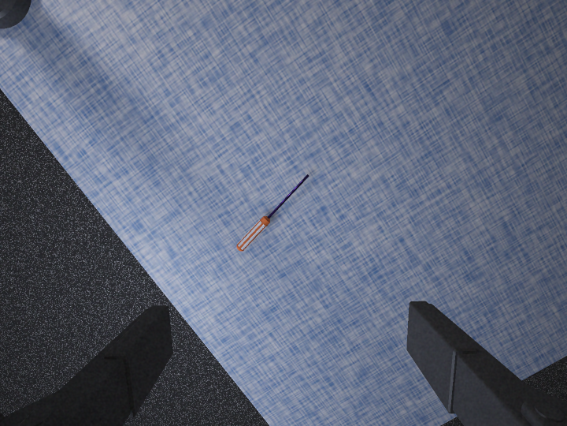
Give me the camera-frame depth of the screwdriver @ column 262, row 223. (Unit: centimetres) 37.0
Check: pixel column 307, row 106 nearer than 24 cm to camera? No.
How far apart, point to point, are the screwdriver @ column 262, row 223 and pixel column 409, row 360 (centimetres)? 31.4
